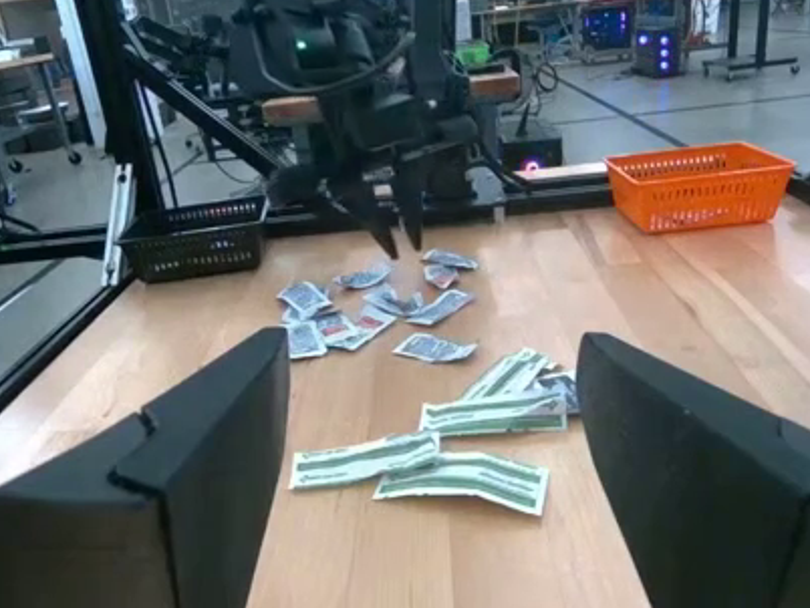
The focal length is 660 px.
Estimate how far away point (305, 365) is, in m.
0.49
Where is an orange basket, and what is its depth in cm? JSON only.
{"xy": [704, 186], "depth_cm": 62.7}
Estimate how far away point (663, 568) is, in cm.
8.1
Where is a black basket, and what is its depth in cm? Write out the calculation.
Location: (188, 242)
Edge pixels: (122, 251), (262, 231)
Size in pixels = √((262 − 122)² + (251 − 231)²) = 141 px
Real size ≈ 14.5 cm
Depth = focal length × real size / size in pixels = 660 × 14.5 / 141 = 67.9 cm
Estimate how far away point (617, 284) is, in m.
0.55
